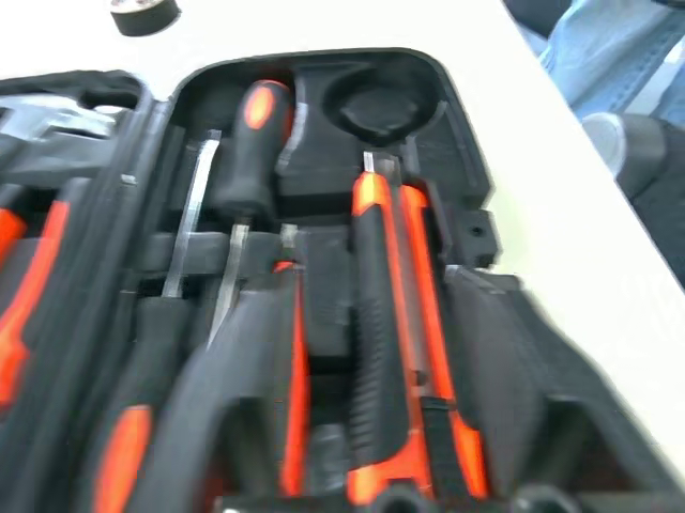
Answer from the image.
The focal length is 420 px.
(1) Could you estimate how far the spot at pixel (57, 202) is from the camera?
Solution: That's 17.8 centimetres.
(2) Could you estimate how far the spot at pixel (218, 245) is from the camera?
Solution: That's 16.4 centimetres.
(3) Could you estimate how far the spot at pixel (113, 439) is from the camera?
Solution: That's 12.4 centimetres.
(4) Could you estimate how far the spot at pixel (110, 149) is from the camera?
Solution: That's 19.6 centimetres.
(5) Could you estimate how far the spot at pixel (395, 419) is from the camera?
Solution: That's 10.6 centimetres.
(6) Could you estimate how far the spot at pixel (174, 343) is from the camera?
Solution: That's 14.5 centimetres.
